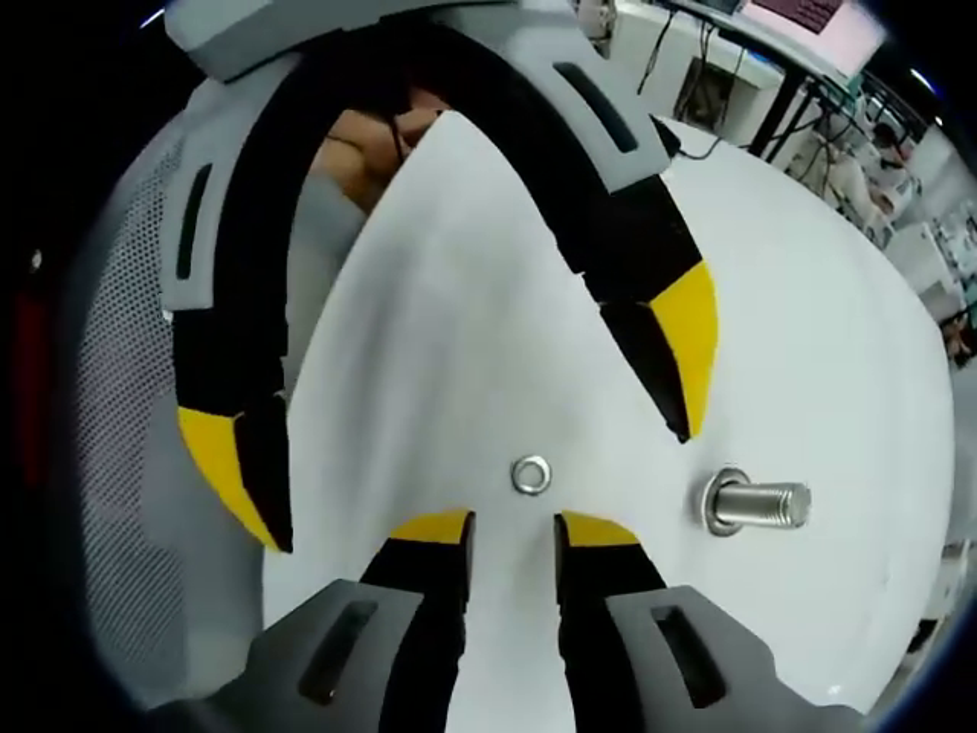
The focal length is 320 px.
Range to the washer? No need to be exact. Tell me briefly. Estimated at 6 inches.
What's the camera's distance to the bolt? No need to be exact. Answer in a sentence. Its depth is about 4 inches.
